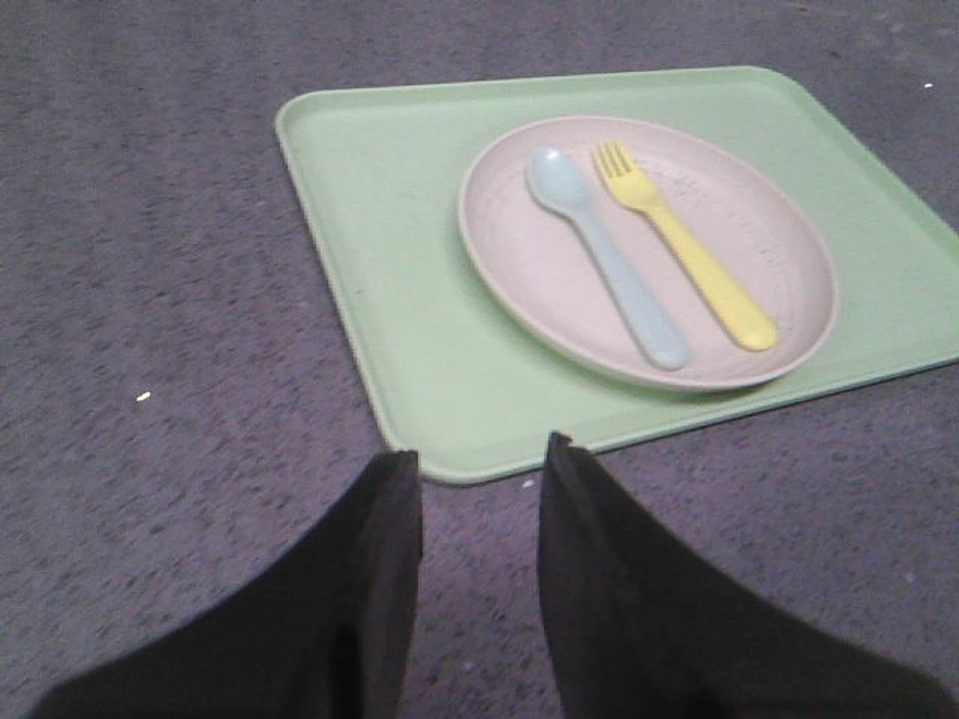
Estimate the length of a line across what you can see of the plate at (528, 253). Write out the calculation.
Physical span ≈ 19.5 cm
Edge pixels: (467, 173), (828, 334)
Apparent span = √((828 - 467)² + (334 - 173)²) = 395 px
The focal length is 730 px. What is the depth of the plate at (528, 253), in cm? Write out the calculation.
Distance from the camera = focal length · physical span / apparent span = 730 · 19.5 / 395 = 36.0 cm
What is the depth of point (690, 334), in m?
0.37
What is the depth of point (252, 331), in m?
0.33
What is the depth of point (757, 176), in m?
0.42
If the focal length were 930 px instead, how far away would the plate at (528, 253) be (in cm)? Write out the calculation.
Distance from the camera = focal length · physical span / apparent span = 930 · 19.5 / 395 = 45.9 cm
